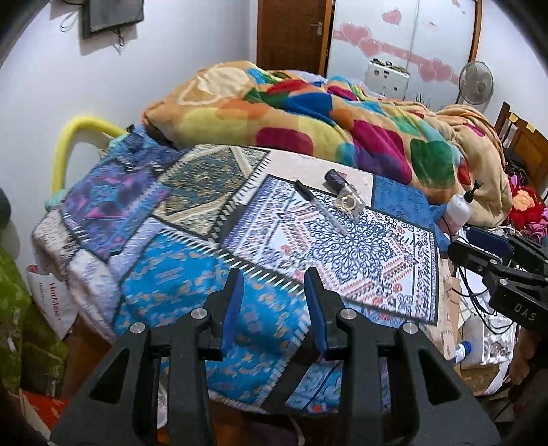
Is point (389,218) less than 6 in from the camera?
No.
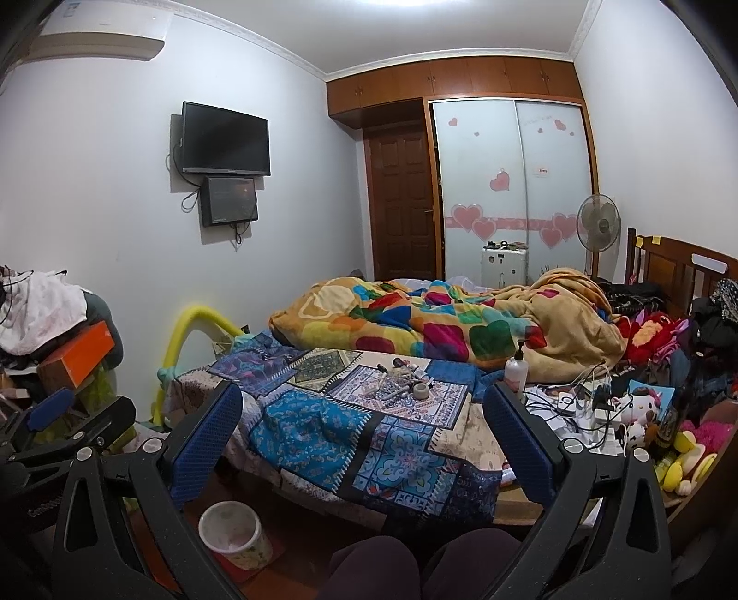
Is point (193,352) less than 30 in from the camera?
No.
